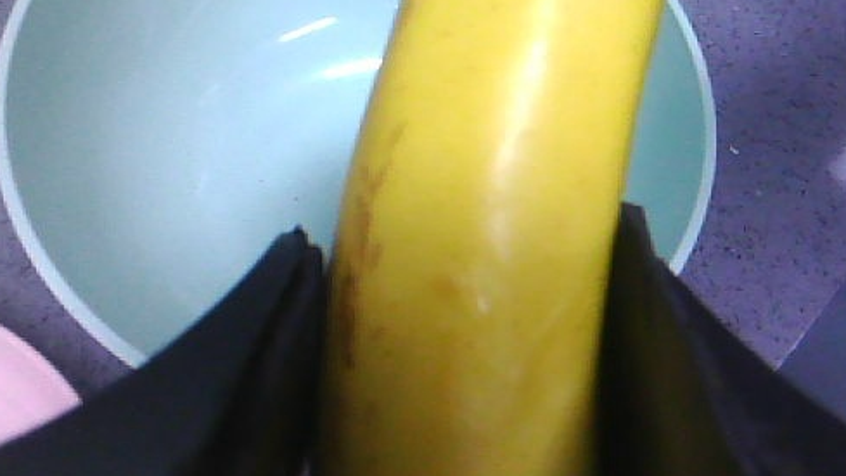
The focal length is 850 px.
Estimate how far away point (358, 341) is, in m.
0.104
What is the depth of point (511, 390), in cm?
9.9
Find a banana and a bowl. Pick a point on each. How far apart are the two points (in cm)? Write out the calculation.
Banana: pixel (480, 212), depth ≈ 10.0 cm
Bowl: pixel (198, 30), depth ≈ 30.1 cm
Offset across the image ≈ 10.8 cm
Depth offset = 30.1 - 10.0 = 20.1 cm
Total distance = √(offset across the image² + depth offset²) = √(10.8² + 20.1²) = 22.8 cm
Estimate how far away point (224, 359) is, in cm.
8.6
